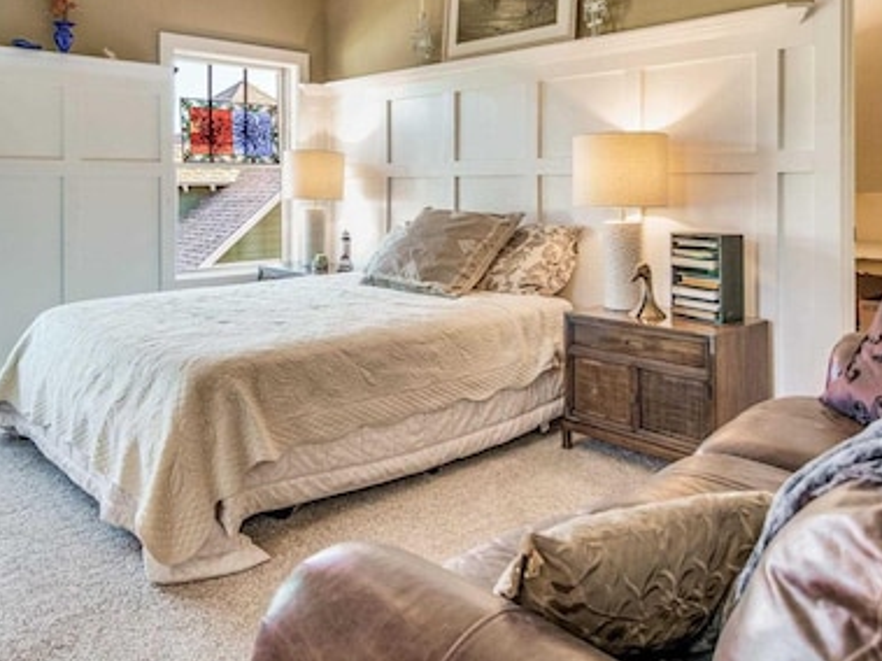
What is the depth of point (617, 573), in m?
0.886
